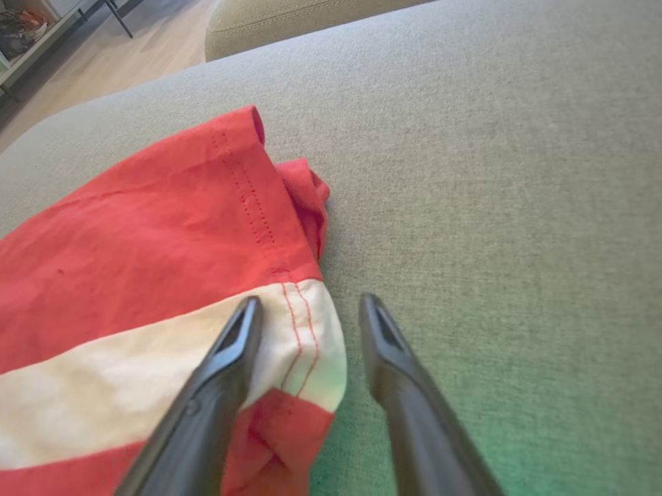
| measured depth of the point at (602, 60) | 17 cm |
| the point at (139, 344) depth | 11 cm |
| larger camera distance the point at (41, 263) or the point at (649, 369) | the point at (41, 263) |
| distant one of the point at (594, 127), the point at (272, 306) | the point at (594, 127) |
| the point at (656, 235) camera range | 12 cm |
| dist the point at (41, 263) to the point at (272, 306) | 11 cm |
| d(the point at (656, 235), the point at (649, 369)) | 5 cm |
